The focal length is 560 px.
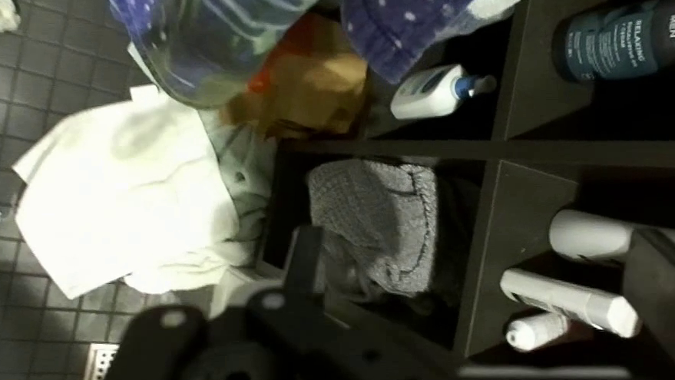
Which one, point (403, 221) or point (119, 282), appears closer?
point (403, 221)

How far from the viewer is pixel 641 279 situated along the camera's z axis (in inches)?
5.80

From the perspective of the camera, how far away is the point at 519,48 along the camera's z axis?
1.812ft

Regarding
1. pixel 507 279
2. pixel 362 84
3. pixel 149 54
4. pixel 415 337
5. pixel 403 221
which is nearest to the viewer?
pixel 149 54

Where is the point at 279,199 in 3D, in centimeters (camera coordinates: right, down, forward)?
(-10.2, 1.8, 100.5)

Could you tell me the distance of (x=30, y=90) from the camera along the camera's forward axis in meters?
0.948

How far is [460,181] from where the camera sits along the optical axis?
2.426ft

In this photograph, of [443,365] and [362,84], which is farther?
[362,84]

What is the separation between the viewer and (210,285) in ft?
3.424

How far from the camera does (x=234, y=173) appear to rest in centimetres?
100.8

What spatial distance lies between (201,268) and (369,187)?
430 mm

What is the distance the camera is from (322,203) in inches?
28.75

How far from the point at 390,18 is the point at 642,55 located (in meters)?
0.325

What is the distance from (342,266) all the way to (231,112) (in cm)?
28.8

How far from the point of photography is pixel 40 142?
95.3 centimetres

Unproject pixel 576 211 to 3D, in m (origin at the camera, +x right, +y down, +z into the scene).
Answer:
(0.248, 0.022, 0.568)

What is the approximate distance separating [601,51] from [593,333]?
27.9 cm
